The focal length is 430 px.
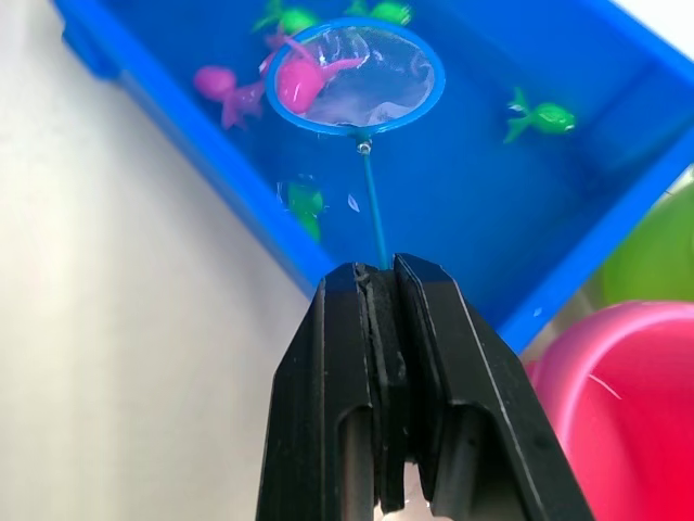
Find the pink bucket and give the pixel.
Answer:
[615,381]

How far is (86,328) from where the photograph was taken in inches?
8.10

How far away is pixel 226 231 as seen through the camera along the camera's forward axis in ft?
0.748

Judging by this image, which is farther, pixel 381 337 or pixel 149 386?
pixel 149 386

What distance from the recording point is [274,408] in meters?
0.060

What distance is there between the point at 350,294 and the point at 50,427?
0.189m

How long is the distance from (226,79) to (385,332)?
0.705ft

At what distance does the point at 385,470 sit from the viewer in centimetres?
6.4

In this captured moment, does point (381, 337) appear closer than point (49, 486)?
Yes

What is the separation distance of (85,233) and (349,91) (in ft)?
0.518

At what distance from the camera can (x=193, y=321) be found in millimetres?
211

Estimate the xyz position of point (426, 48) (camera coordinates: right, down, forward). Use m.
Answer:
(0.035, -0.093, 0.187)

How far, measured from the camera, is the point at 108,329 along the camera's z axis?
20.6 cm

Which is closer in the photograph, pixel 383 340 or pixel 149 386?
pixel 383 340

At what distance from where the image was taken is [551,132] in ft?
0.815

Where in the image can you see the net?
(357, 80)

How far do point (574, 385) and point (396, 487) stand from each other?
0.087 metres

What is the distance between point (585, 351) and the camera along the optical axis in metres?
0.132

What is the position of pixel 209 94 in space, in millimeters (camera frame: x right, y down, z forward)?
(-78, -92, 240)
